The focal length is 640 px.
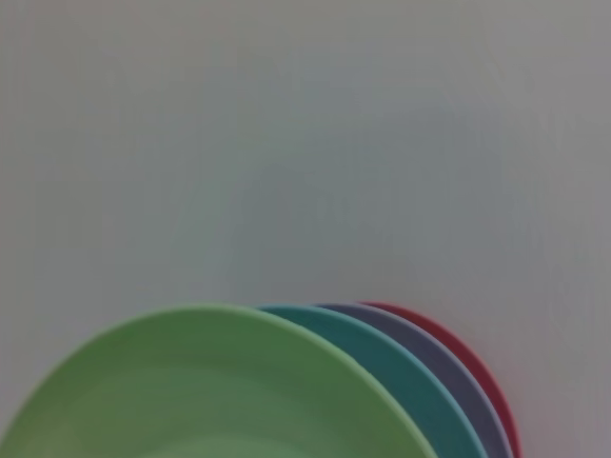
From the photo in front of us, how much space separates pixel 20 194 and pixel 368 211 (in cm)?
27.5

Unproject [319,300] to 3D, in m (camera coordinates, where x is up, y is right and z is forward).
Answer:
(-0.052, 0.010, 0.463)

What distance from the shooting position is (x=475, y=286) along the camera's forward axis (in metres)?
0.436

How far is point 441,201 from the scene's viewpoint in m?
0.445

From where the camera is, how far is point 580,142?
0.420m

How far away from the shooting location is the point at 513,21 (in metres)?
0.433

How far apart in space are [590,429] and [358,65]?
29.0cm

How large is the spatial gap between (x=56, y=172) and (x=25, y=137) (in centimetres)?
3.8

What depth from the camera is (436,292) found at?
1.454 feet

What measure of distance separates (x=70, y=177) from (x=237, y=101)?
0.145 m

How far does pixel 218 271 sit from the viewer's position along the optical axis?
480 mm

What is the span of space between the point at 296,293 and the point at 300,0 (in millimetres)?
215

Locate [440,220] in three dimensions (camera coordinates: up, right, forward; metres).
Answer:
(0.006, 0.095, 0.445)

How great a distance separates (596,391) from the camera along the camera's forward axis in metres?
0.409

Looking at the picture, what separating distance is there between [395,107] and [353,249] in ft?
0.346

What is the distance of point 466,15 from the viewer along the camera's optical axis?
17.43 inches

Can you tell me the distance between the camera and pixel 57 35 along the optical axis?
0.504 metres

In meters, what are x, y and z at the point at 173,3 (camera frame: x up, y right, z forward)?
(0.172, -0.100, 0.491)
